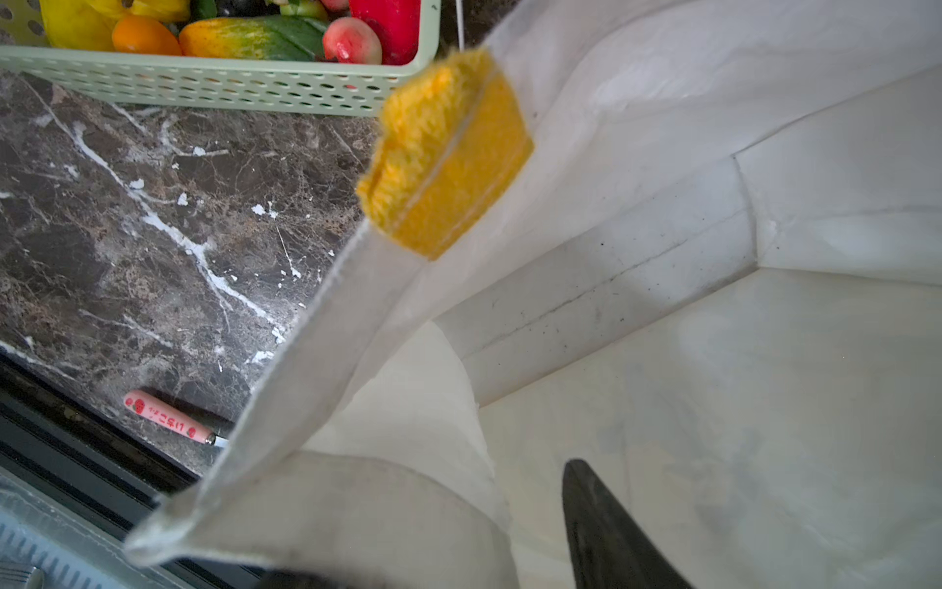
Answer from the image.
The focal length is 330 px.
The white fabric grocery bag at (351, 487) is on the left or the right of the end effector? Answer: left
How far does the white fabric grocery bag lie from the point of view of this shot? Answer: 6.8 centimeters
